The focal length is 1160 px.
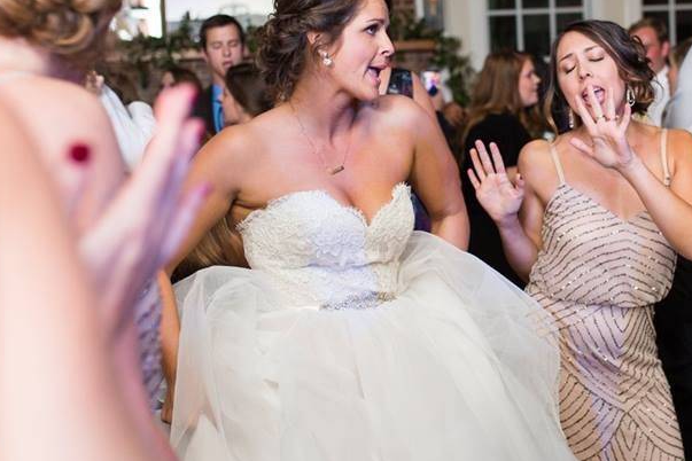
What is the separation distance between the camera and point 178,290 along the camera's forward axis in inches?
107

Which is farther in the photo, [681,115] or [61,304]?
[681,115]

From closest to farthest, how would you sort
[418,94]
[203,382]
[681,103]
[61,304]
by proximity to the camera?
[61,304], [203,382], [681,103], [418,94]

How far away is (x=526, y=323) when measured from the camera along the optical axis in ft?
8.90

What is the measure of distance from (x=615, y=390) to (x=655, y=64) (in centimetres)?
344

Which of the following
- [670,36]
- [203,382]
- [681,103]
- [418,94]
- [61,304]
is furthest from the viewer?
[670,36]

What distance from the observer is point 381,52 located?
2840 mm

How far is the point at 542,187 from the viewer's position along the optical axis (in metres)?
3.00

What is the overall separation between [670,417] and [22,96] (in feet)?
6.78

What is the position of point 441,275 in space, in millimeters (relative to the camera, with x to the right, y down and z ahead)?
(229, 109, 2777)

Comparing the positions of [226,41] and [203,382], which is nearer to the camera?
[203,382]

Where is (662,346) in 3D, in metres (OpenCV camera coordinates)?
(0.93, 0.34, 3.35)

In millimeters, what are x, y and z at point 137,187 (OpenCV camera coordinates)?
(-169, -35, 952)

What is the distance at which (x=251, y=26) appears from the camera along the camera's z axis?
8677 millimetres

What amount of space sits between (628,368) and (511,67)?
228 cm

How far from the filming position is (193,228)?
8.64 ft

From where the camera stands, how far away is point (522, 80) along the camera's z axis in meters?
5.13

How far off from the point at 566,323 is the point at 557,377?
10.2 inches

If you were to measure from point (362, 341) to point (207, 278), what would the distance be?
1.31 ft

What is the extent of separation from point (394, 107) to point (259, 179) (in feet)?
1.48

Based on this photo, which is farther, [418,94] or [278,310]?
[418,94]

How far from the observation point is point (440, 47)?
917 cm

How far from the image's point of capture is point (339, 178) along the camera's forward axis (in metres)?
2.85
